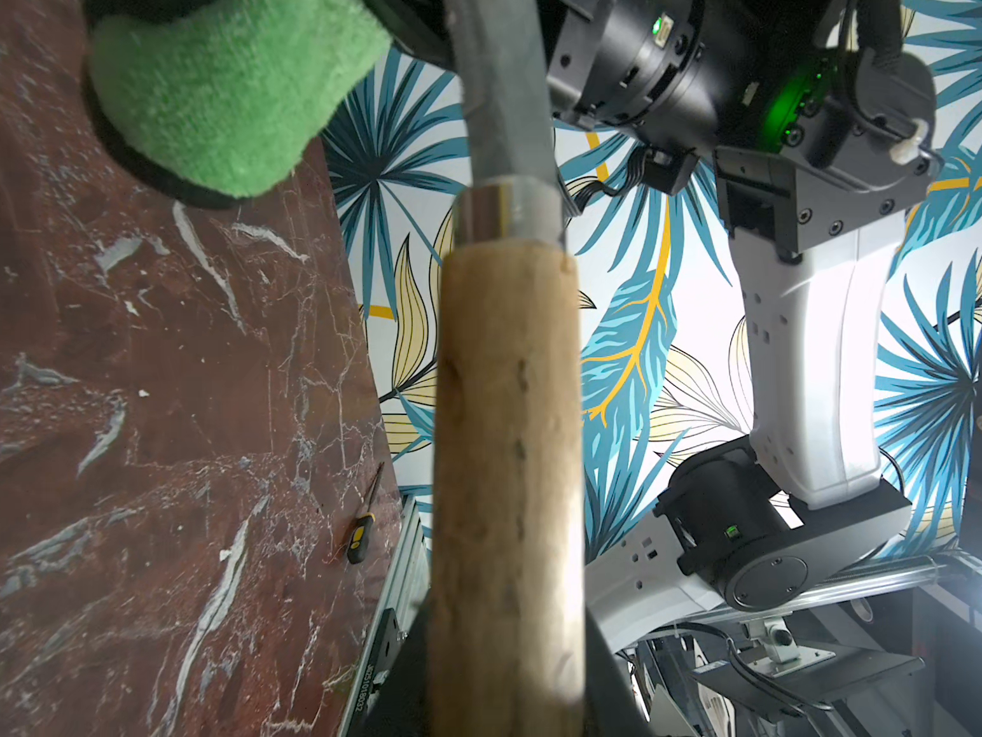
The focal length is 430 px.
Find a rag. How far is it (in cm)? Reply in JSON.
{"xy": [229, 85], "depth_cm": 9.5}
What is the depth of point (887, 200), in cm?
19.6
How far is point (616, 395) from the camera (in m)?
0.683
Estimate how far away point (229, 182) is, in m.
0.105
